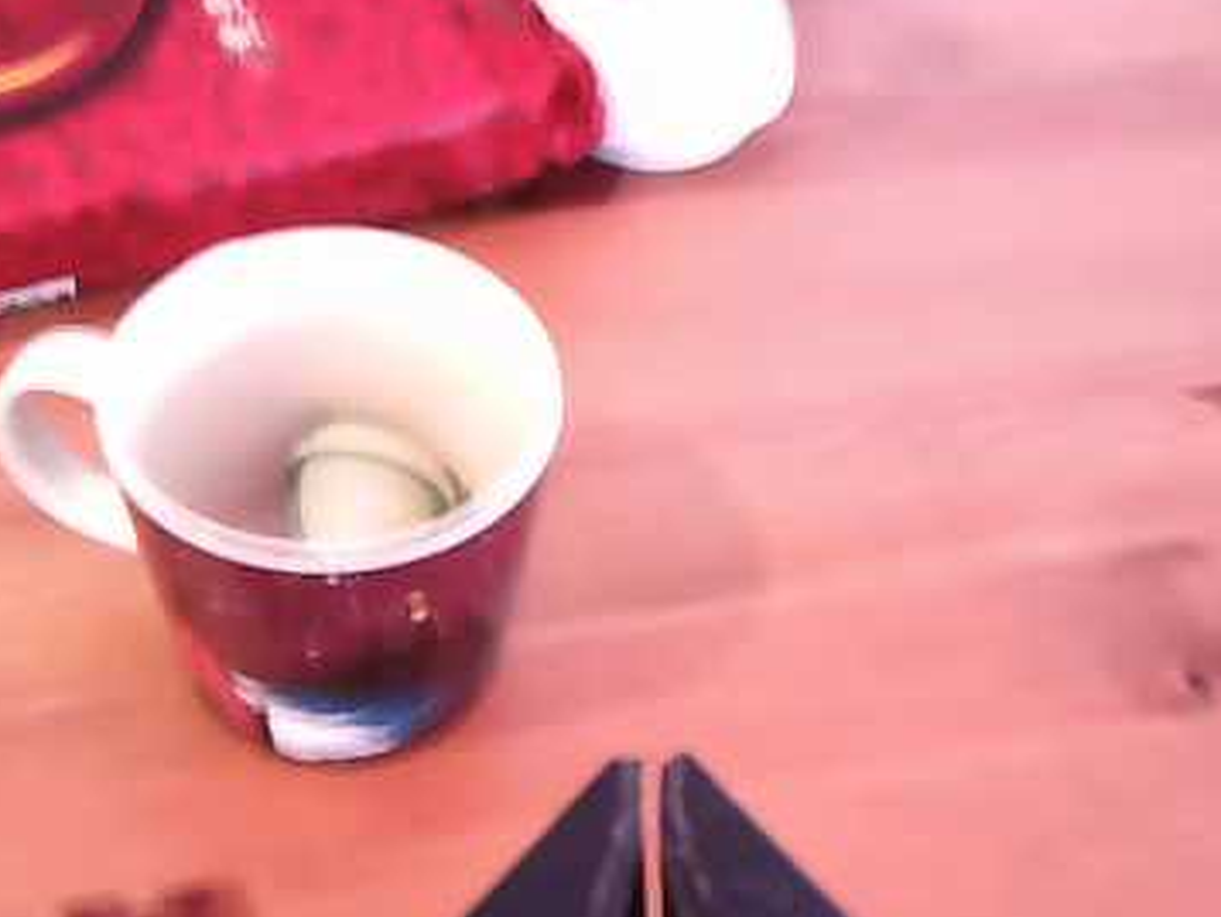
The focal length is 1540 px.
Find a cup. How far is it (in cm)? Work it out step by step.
Position in the image: (326, 648)
Endpoints: (167, 276), (494, 649)
Apparent span = √((494 - 167)² + (649 - 276)²) = 496 px
True span ≈ 9.5 cm
Depth = focal length · true span / apparent span = 1540 · 9.5 / 496 = 29.5 cm
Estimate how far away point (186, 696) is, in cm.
32.6
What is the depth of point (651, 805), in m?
0.28
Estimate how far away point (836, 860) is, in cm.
31.5
